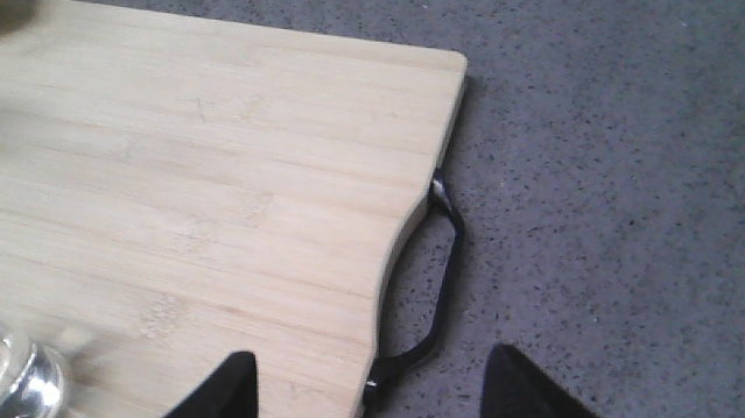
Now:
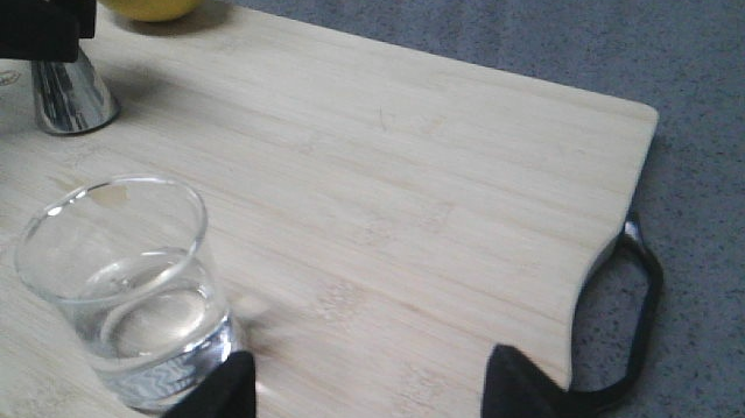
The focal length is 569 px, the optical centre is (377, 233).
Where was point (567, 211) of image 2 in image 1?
[378, 181]
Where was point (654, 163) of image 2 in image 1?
[471, 108]
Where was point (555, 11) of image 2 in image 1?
out of view
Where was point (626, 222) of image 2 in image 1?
[433, 182]
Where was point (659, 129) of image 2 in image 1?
[476, 71]
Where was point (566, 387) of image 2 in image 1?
[370, 359]
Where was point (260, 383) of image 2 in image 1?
[87, 416]
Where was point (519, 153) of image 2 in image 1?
[335, 125]
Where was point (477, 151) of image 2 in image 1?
[295, 131]
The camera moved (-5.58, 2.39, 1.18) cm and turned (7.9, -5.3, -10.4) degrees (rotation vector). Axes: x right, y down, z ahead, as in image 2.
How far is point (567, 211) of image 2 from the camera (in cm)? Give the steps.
Match in image 1: (378, 181)
Lens distortion: small
With the camera's turn undone = (378, 181) rotated by (-7.9, 5.3, 10.4) degrees = (433, 265)
Disparity in x = 433 - 567 = -134 px
Pixels from centre = 433 - 377 = 56 px
Depth = (focal length * move right - pixels from centre * move ahead) / disparity = (569 * (-5.58) - 56 * 1.18) / (-134) = (-3175.02 - 66.08) / (-134) = -3241.1 / (-134) = 24.2 cm
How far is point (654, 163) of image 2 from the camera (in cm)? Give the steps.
Match in image 1: (471, 108)
Lens distortion: small
With the camera's turn undone = (471, 108) rotated by (-7.9, 5.3, 10.4) degrees = (538, 210)
Disparity in x = 538 - 654 = -116 px
Pixels from centre = 538 - 377 = 161 px
Depth = (focal length * move right - pixels from centre * move ahead) / disparity = (569 * (-5.58) - 161 * 1.18) / (-116) = (-3175.02 - 189.98) / (-116) = -3365 / (-116) = 29.0 cm
